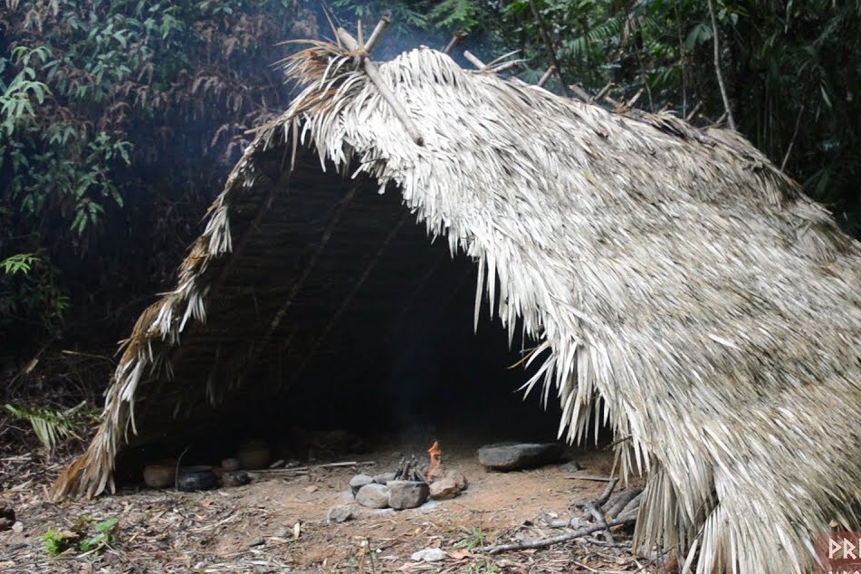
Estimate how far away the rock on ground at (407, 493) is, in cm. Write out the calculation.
Endpoints: (387, 493), (429, 493)
Real size ≈ 19.1 cm
Apparent size = 429 − 387 = 42 px
Focal length ≈ 820 px
Depth = focal length × real size ÷ apparent size = 820 × 19.1 ÷ 42 = 372.9 cm
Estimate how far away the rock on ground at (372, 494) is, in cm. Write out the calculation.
Endpoints: (354, 496), (389, 496)
Real size ≈ 16.1 cm
Apparent size = 389 − 354 = 35 px
Depth = focal length × real size ÷ apparent size = 820 × 16.1 ÷ 35 = 377.2 cm
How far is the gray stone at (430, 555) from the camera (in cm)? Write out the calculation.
Endpoints: (411, 555), (446, 555)
Real size ≈ 13.2 cm
Apparent size = 446 − 411 = 35 px
Depth = focal length × real size ÷ apparent size = 820 × 13.2 ÷ 35 = 309.3 cm
